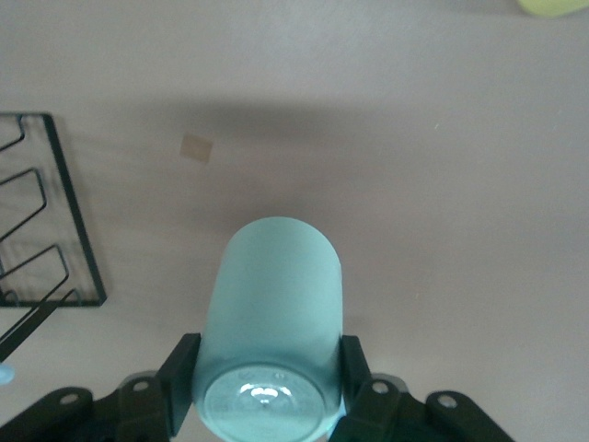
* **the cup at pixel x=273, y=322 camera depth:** 129 mm
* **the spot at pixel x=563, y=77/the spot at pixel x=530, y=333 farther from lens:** the spot at pixel x=530, y=333
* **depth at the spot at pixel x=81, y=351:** 476 mm
